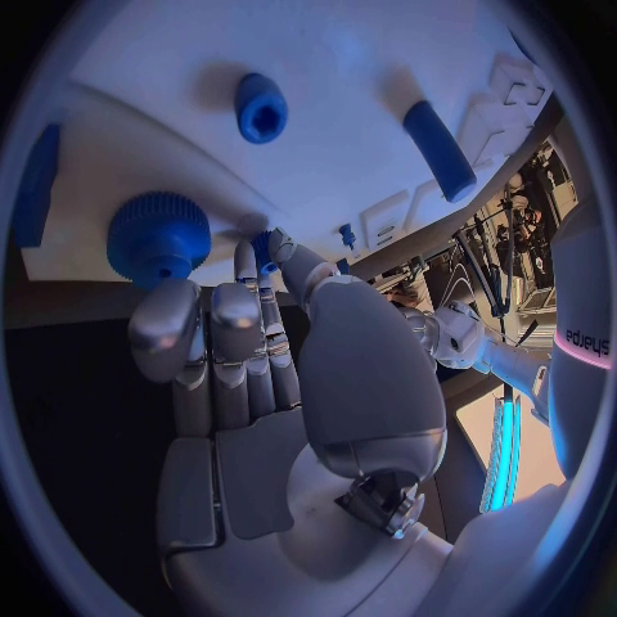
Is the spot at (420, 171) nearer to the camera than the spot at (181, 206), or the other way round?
The spot at (181, 206).
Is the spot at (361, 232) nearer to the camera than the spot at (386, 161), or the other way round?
The spot at (386, 161).
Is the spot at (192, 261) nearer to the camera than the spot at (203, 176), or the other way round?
The spot at (203, 176).
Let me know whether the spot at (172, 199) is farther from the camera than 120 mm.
No.
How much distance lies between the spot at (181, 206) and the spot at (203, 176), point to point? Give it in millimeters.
16 mm.
